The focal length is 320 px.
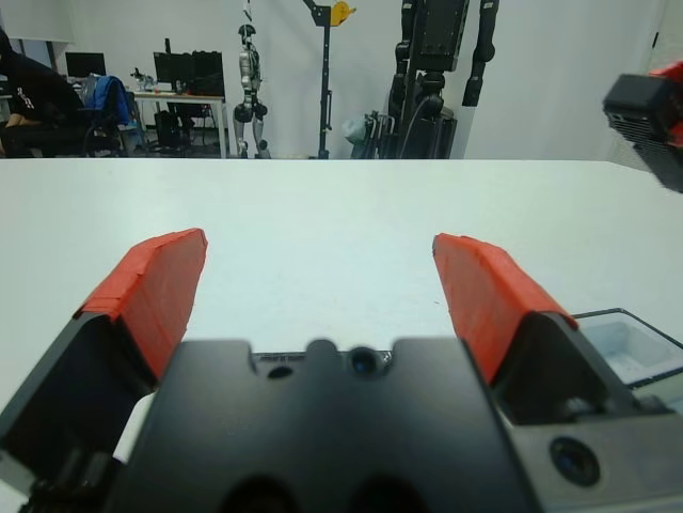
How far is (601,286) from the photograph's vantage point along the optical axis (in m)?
0.254

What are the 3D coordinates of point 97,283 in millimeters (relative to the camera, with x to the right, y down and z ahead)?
(-161, 10, 230)

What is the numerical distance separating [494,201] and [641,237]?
6.48 inches

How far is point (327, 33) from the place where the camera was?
3519 mm

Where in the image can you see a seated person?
(33,97)

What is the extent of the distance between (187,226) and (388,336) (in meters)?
0.244

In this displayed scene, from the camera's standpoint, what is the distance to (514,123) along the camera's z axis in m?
3.021

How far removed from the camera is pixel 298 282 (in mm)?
241

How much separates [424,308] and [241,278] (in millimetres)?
134

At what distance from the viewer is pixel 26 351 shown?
0.556ft

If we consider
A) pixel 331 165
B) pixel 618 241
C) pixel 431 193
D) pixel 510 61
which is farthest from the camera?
pixel 510 61

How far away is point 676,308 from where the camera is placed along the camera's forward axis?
230mm

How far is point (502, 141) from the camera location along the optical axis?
3108mm

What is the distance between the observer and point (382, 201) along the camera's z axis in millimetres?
433

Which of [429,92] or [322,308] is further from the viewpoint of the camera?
[429,92]

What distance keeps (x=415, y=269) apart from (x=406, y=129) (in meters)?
2.496

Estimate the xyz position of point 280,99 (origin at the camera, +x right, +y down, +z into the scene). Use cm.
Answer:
(-51.2, -205.0, 388.0)

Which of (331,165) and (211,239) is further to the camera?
(331,165)
